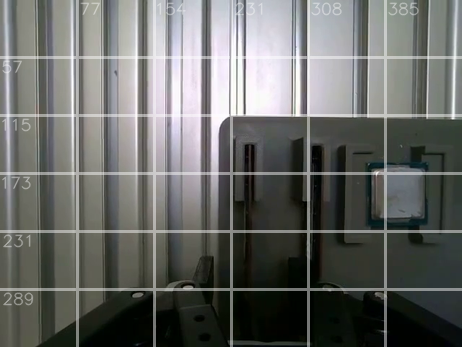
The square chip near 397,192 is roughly 3.4 centimetres across.
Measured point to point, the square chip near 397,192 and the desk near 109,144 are 17.5 centimetres apart.
